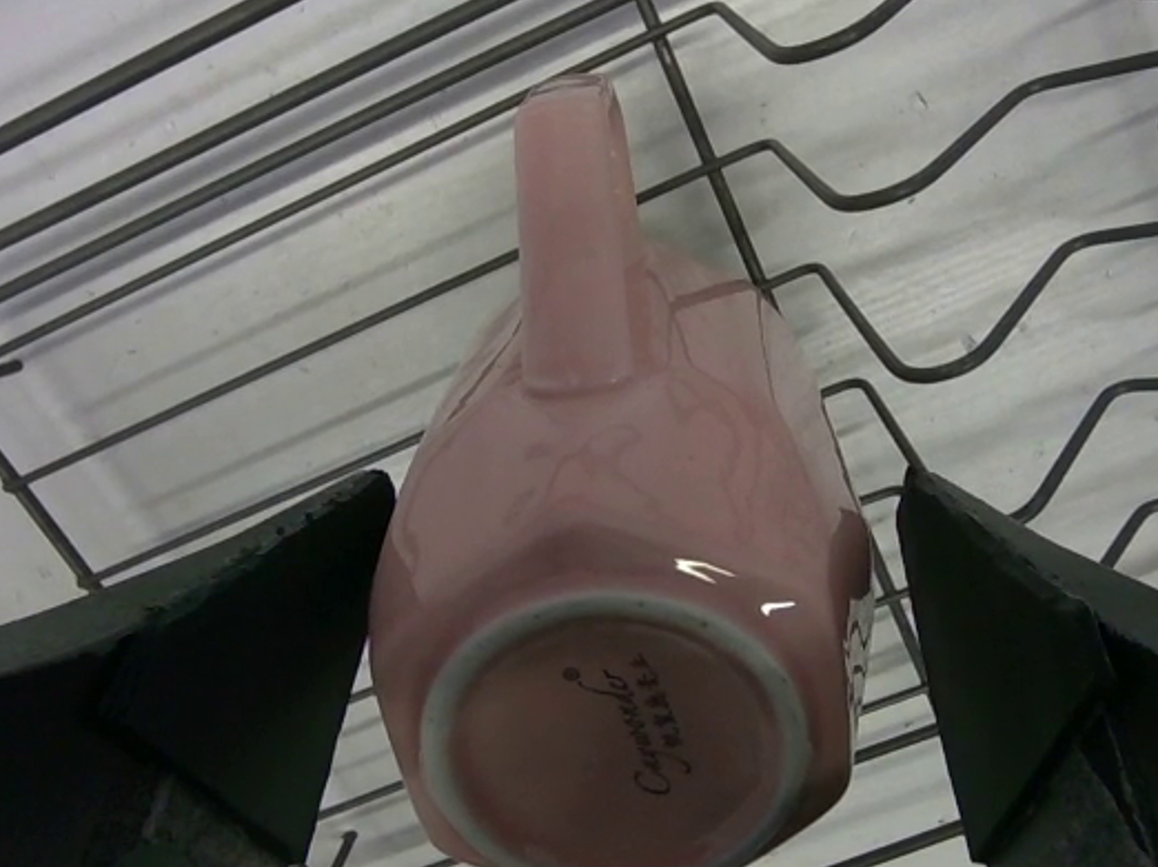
Input: If you stood in front of the camera, facing it, which way, right or left, would you turn your head to look straight at the dish rack at (1050, 364)?
Output: Left
Input: Which of the pink cup or the handle survives longer if the picture is cropped downward from its top?
Output: The pink cup
